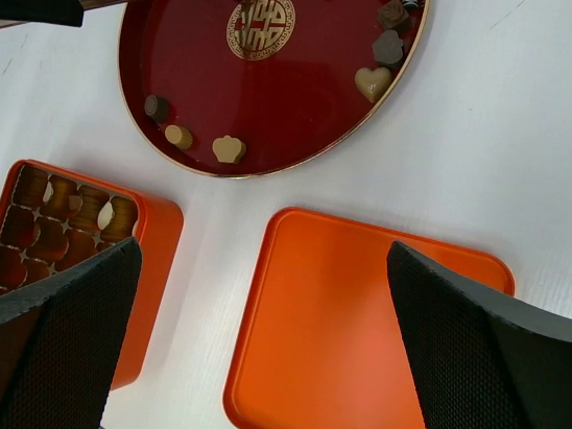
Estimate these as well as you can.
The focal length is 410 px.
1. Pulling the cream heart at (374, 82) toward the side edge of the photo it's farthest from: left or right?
left
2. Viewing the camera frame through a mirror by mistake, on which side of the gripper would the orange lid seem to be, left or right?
left
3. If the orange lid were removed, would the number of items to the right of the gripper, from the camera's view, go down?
yes
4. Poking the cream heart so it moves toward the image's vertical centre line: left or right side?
right
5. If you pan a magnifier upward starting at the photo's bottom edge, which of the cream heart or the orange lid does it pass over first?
the orange lid
